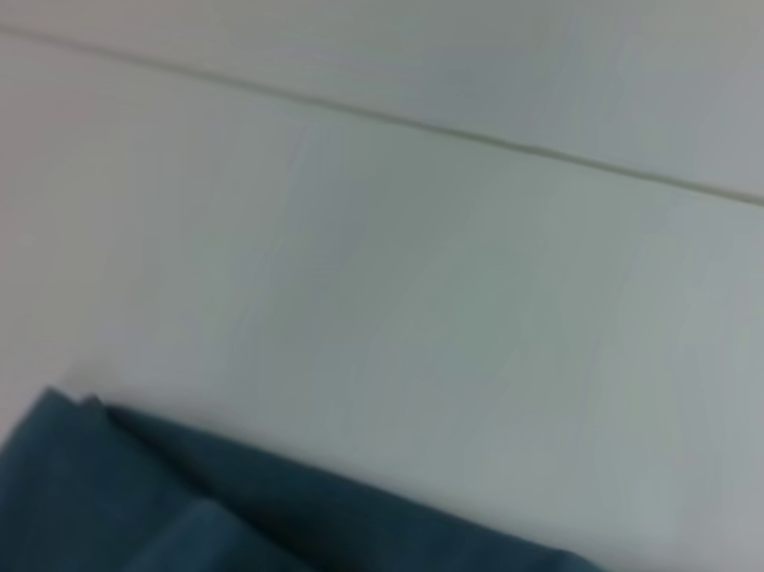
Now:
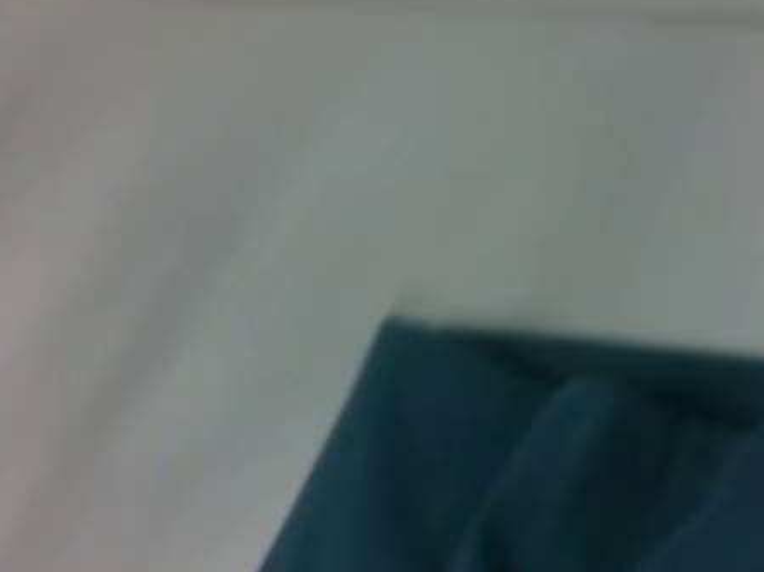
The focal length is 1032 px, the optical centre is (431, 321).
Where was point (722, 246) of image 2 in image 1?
[416, 341]
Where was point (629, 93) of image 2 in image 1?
[358, 177]
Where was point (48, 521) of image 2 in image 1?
out of view
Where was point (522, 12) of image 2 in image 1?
[270, 79]
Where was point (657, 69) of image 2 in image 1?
[386, 158]
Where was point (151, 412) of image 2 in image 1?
out of view
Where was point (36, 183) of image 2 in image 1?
out of view
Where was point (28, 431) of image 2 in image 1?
out of view
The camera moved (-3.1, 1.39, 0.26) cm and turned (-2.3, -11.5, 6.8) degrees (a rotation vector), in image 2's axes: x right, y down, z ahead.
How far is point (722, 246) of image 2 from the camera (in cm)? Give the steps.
Match in image 1: (416, 341)
Lens distortion: small
With the camera's turn undone = (416, 341) rotated by (2.3, 11.5, -6.8) degrees = (625, 289)
Shift in x = 625 - 722 = -97 px
Pixels from centre = 625 - 431 = 194 px
Depth = (focal length × move right - pixels from centre × move ahead) / shift = (1032 × (-3.1) - 194 × 0.26) / (-97) = (-3199.2 - 50.44) / (-97) = -3249.64 / (-97) = 33.5 cm
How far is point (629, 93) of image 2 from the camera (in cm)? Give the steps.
Match in image 1: (358, 177)
Lens distortion: small
With the camera's turn undone = (358, 177) rotated by (2.3, 11.5, -6.8) degrees = (546, 131)
Shift in x = 546 - 629 = -83 px
Pixels from centre = 546 - 431 = 115 px
Depth = (focal length × move right - pixels from centre × move ahead) / shift = (1032 × (-3.1) - 115 × 0.26) / (-83) = (-3199.2 - 29.9) / (-83) = -3229.1 / (-83) = 38.9 cm
